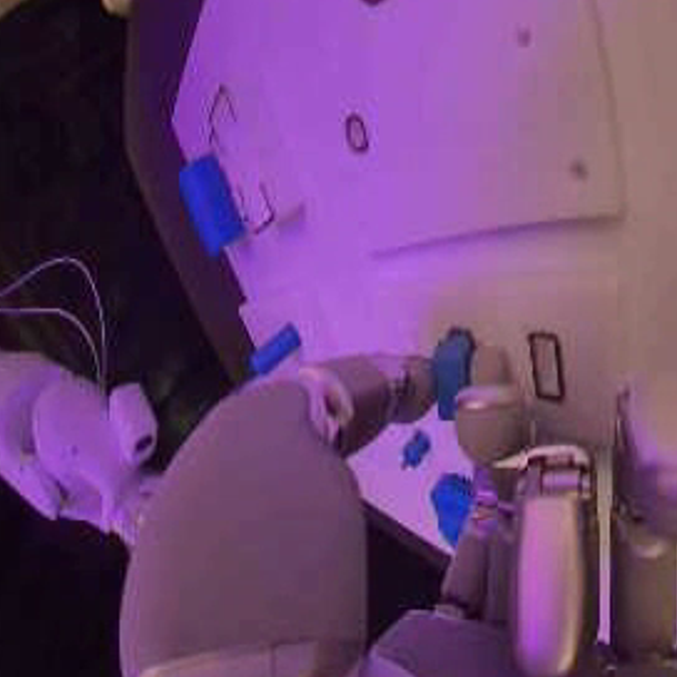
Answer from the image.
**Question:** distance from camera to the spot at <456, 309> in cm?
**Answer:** 13.1 cm.

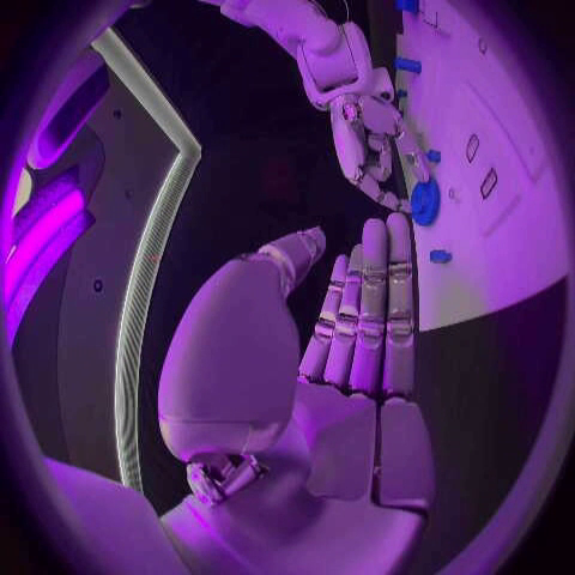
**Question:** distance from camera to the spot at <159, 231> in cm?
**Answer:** 113.4 cm.

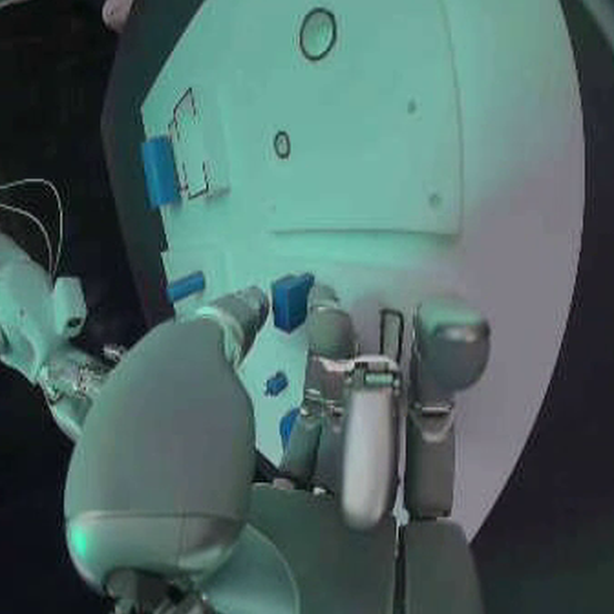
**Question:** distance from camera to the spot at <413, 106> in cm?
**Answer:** 8.7 cm.

